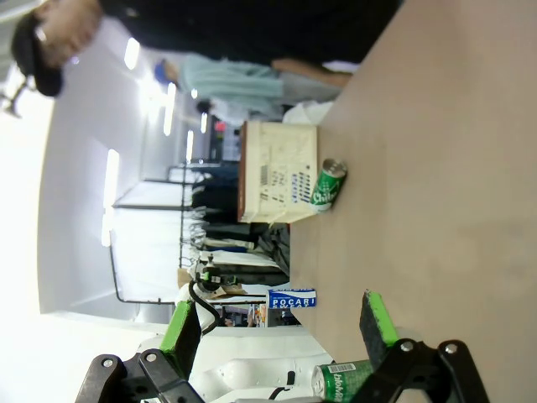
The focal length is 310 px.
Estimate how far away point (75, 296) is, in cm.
223.8
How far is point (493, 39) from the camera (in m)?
0.206
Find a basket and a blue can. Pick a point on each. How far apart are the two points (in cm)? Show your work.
Basket: pixel (278, 161), depth ≈ 81.0 cm
Blue can: pixel (297, 297), depth ≈ 79.3 cm
Offset across the image ≈ 36.7 cm
Depth offset = 81.0 − 79.3 = 1.7 cm
Distance = √(offset across the image² + depth offset²) = √(36.7² + 1.7²) = 36.7 cm
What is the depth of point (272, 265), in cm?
202.7
